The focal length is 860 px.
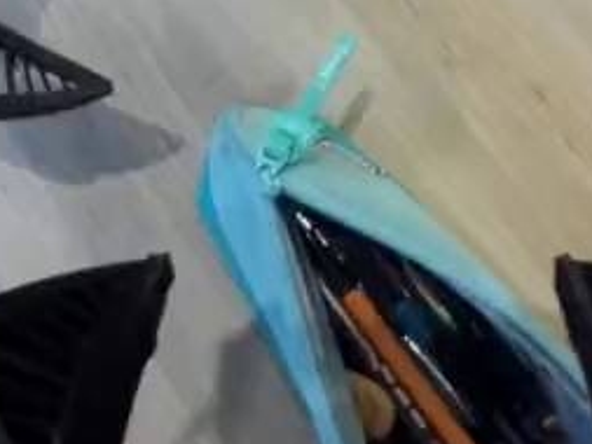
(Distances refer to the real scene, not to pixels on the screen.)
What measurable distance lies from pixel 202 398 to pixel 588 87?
9.87 inches

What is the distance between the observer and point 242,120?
0.385m

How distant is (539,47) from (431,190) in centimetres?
9.5

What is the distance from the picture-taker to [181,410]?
0.427 meters

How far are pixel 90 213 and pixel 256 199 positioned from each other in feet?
0.440

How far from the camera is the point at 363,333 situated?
1.251 feet

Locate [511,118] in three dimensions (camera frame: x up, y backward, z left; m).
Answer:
(0.054, -0.432, -0.111)

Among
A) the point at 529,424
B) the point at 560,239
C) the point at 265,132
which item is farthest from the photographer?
the point at 560,239

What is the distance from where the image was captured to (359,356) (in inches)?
15.12

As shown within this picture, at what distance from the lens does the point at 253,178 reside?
0.343m

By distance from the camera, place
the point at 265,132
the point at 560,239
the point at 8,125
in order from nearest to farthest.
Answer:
the point at 265,132, the point at 560,239, the point at 8,125

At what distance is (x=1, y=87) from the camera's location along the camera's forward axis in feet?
1.027

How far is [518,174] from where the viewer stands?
1.404ft

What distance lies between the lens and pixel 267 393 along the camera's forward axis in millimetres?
424

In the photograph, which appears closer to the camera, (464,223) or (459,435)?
(459,435)

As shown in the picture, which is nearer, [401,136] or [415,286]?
[415,286]

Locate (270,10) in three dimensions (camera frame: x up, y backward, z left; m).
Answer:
(0.112, -0.450, 0.013)

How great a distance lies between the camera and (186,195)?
440 millimetres

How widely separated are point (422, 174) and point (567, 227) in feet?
0.255

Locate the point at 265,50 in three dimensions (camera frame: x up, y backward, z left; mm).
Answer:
(90, -447, 15)

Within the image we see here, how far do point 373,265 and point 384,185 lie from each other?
37 millimetres

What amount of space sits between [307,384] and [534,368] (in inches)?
4.01

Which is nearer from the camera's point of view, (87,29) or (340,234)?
(340,234)
